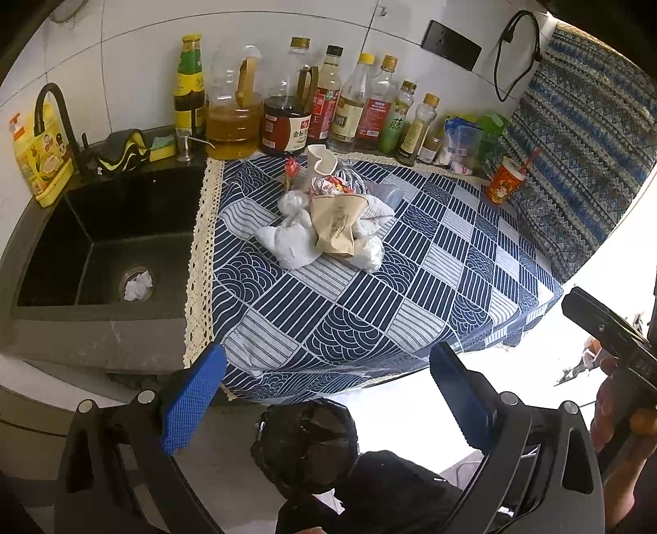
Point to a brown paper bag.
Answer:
(337, 226)

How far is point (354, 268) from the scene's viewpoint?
1.191ft

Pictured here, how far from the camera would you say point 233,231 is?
0.352 m

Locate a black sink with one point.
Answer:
(102, 250)

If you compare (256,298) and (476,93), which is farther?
(476,93)

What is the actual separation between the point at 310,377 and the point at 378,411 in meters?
0.850

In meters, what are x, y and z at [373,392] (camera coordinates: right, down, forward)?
(0.203, 0.554, 1.089)

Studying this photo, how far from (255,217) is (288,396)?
30.1 centimetres

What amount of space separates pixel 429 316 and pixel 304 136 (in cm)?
41.5

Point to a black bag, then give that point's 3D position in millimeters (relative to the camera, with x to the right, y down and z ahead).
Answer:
(308, 443), at (-57, 449, 567)

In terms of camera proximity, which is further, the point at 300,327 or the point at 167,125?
the point at 167,125

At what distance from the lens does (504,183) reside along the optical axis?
0.556 meters

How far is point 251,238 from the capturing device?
0.345 metres

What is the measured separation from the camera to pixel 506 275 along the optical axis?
0.445 m

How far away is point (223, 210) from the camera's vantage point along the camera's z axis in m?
0.353

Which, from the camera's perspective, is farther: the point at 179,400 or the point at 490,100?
the point at 490,100

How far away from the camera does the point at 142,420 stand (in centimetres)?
5.4

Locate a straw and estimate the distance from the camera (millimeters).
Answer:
(530, 160), 520 millimeters

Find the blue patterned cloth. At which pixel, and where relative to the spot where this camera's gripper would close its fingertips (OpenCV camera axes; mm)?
[369, 311], offset (52, 14, 197)

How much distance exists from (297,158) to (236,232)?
0.792ft

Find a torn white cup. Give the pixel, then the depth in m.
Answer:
(318, 160), 0.372 m

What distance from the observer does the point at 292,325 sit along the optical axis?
0.961 feet

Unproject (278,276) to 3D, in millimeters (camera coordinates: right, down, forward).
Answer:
(-67, 2, 328)
